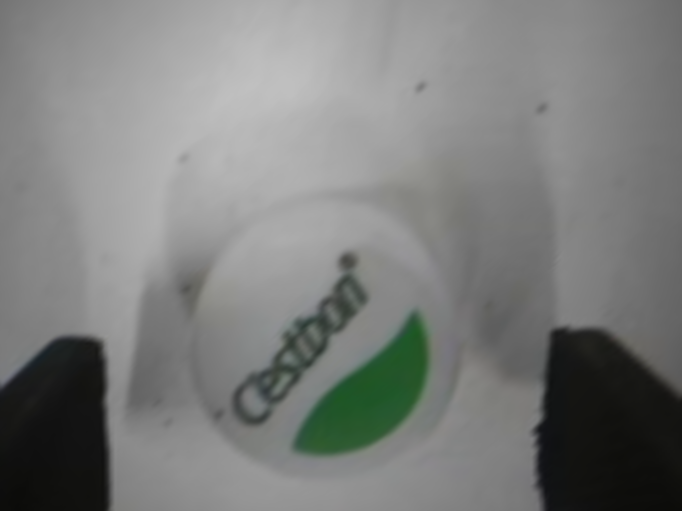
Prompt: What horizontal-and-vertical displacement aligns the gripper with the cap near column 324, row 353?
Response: 0.001 metres to the left; 0.014 metres up

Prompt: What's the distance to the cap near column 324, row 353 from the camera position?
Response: 0.107 metres

